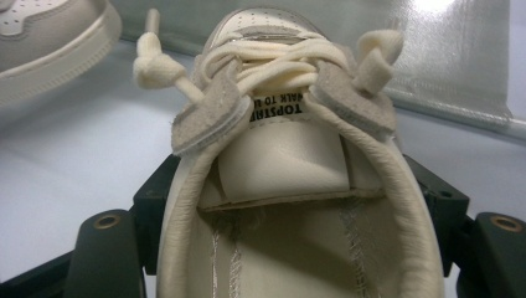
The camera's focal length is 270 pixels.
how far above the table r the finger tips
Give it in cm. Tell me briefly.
The tool tip's height over the table is 4.5 centimeters.
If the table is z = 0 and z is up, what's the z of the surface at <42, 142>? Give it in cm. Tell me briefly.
Relative to the table, the height of the surface at <42, 142> is 0.0 centimeters.
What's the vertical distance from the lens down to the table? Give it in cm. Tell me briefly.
The camera is 14.4 centimeters above the table.
